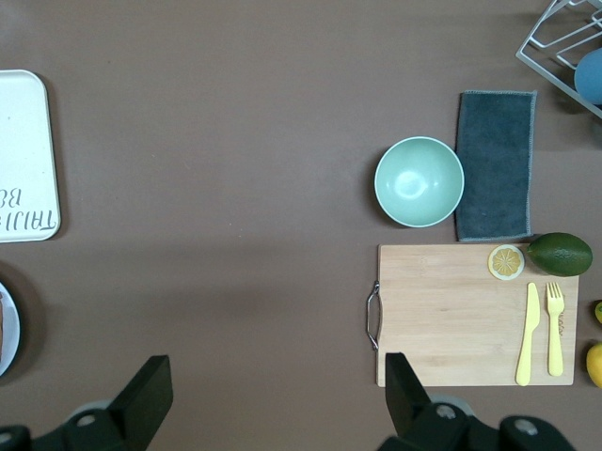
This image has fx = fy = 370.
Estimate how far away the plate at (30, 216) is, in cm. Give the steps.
True size ≈ 26.3 cm
Opposite edges: (30, 72), (30, 240)
Apparent size = 240 − 72 = 168 px
Depth = focal length × true size / apparent size = 370 × 26.3 / 168 = 57.9 cm
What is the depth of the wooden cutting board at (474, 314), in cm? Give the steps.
True size ≈ 32.5 cm
Opposite edges: (381, 314), (576, 314)
Apparent size = 576 − 381 = 195 px
Depth = focal length × true size / apparent size = 370 × 32.5 / 195 = 61.7 cm
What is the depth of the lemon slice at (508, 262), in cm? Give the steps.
True size ≈ 5.8 cm
Opposite edges: (488, 262), (524, 262)
Apparent size = 524 − 488 = 36 px
Depth = focal length × true size / apparent size = 370 × 5.8 / 36 = 59.6 cm
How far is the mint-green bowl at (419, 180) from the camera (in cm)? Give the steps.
True size ≈ 13.1 cm
Opposite edges: (379, 201), (459, 161)
Apparent size = √((459 − 379)² + (201 − 161)²) = 89 px
Depth = focal length × true size / apparent size = 370 × 13.1 / 89 = 54.5 cm
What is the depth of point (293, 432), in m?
0.613
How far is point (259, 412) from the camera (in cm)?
61.1
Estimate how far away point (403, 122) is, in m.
0.579
